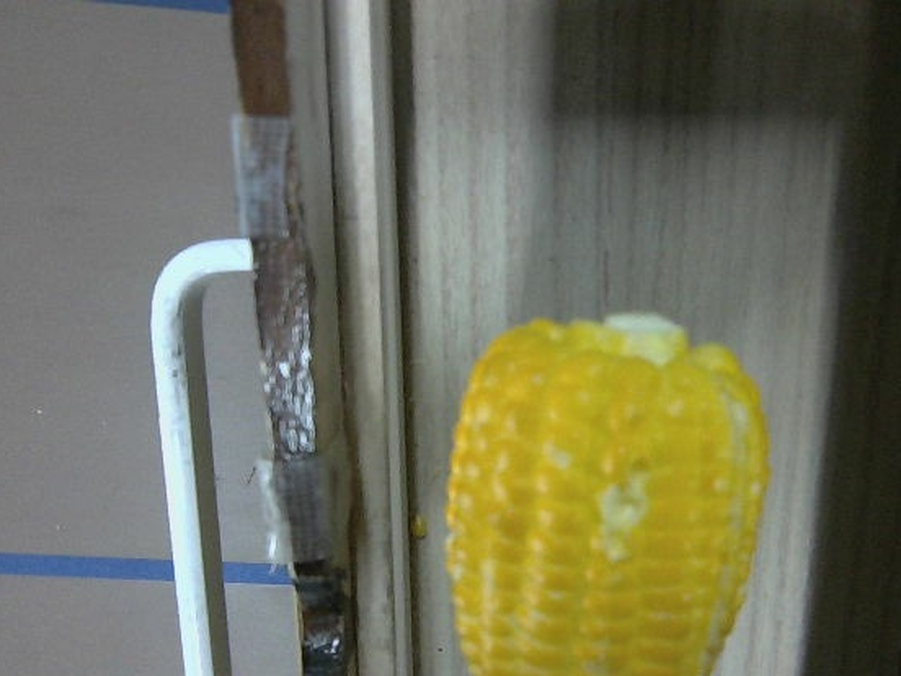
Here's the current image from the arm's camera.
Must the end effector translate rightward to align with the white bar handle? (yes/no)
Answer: no
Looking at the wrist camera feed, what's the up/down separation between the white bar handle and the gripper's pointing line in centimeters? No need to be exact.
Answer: 8 up
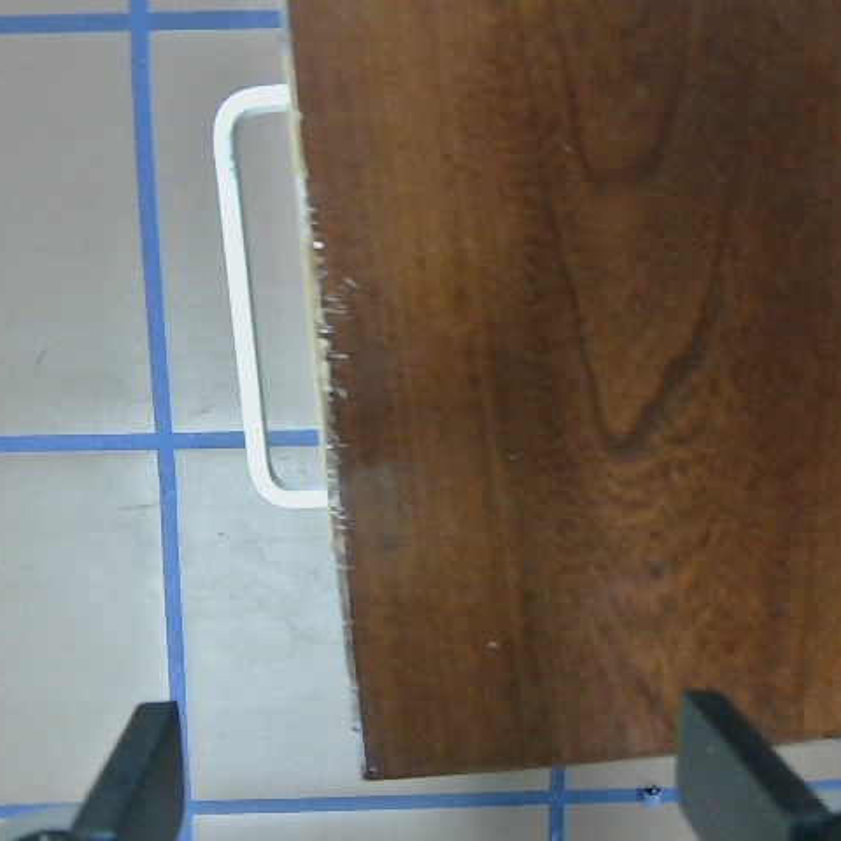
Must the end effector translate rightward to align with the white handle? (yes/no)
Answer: no
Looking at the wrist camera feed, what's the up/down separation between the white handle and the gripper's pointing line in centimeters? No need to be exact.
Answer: 21 up
